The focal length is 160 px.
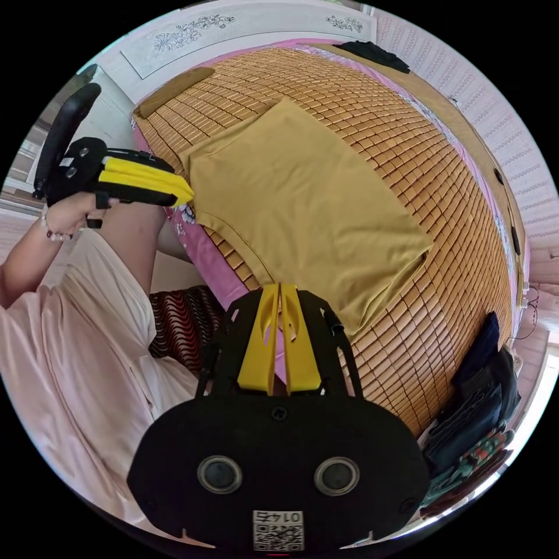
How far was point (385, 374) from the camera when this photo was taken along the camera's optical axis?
0.788 feet

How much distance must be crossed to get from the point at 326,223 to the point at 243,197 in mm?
141

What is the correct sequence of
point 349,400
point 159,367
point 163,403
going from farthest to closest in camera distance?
point 159,367 → point 163,403 → point 349,400

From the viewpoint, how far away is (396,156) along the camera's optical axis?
24.0 cm

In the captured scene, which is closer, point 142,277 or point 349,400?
point 349,400

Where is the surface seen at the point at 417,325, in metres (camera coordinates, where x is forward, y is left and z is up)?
(0.238, -0.260, -0.079)

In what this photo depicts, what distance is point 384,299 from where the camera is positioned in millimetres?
235

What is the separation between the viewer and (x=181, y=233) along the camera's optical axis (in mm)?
272

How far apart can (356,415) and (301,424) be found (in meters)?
0.02

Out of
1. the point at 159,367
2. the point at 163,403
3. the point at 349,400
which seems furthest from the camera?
the point at 159,367

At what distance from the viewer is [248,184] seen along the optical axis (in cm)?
23.9

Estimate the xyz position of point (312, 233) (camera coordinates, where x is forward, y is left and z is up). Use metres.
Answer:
(0.239, -0.048, 0.076)

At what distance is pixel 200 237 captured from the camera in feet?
0.82

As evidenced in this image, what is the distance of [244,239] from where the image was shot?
23.8 centimetres

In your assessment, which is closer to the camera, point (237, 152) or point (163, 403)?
point (163, 403)

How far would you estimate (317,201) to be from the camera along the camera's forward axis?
23.9cm

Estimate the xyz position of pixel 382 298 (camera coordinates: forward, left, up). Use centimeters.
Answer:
(23.1, -16.2, -2.3)

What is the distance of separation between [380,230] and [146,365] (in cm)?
45.7

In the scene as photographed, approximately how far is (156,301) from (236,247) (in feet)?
0.73

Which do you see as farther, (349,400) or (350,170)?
(350,170)

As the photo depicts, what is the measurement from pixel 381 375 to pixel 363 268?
0.20 m

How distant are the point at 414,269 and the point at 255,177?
318 mm

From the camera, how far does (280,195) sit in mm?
238
